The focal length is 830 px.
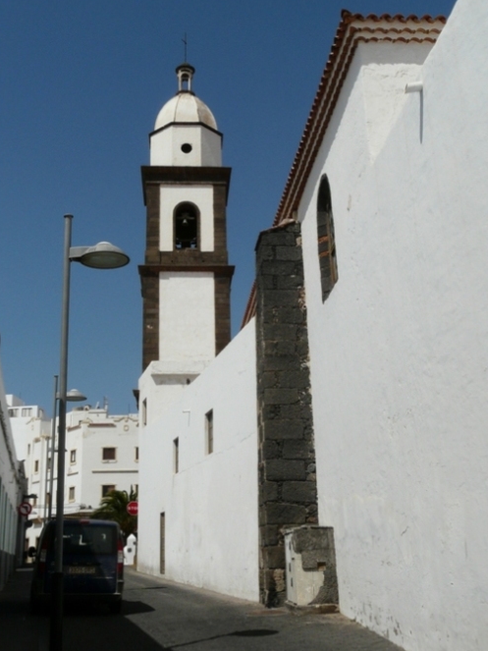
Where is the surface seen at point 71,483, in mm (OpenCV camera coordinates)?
(-10260, 9383, 49485)

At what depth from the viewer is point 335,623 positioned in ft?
31.4

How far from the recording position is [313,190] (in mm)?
11832

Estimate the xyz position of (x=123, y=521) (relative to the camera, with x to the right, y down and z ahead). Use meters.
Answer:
(-5.56, 9.04, 38.41)

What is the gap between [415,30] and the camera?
9.67 m

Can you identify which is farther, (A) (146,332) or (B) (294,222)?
(A) (146,332)

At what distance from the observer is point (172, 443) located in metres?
22.3

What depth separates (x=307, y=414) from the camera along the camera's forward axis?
39.2 ft

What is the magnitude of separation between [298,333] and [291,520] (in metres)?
2.69

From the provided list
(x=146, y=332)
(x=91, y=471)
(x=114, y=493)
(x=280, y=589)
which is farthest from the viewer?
(x=91, y=471)

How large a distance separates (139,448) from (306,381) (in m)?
17.2

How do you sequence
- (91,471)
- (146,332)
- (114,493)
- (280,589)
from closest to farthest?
(280,589), (146,332), (114,493), (91,471)

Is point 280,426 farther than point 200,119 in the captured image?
No

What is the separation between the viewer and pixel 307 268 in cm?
1224

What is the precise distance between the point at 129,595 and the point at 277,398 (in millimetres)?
6822

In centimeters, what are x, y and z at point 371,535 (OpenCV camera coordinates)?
(135, 223, 886)

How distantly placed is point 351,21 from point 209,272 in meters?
19.8

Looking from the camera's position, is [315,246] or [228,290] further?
[228,290]

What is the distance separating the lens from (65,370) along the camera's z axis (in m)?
8.54

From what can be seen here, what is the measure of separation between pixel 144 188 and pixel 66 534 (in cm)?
1917

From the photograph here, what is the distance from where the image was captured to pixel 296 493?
11.8 m

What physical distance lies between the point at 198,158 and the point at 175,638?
78.5 ft

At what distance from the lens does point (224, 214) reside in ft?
99.0
